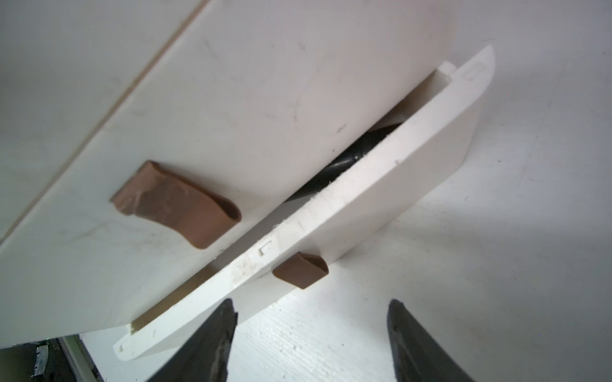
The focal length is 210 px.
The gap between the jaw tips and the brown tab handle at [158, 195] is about 7.4 cm.
